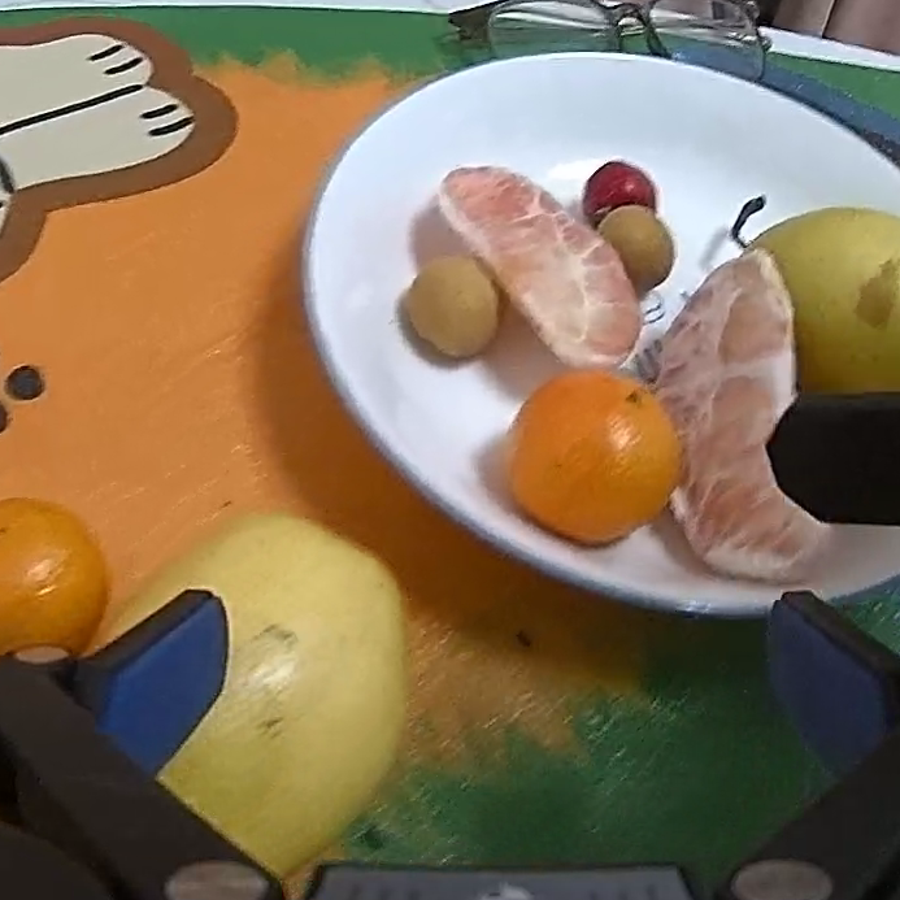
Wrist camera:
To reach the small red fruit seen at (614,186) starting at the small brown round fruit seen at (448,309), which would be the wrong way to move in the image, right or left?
left

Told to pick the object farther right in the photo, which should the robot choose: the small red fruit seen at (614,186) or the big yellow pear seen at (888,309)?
the big yellow pear

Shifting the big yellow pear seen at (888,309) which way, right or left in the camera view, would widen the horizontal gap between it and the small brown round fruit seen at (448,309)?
right

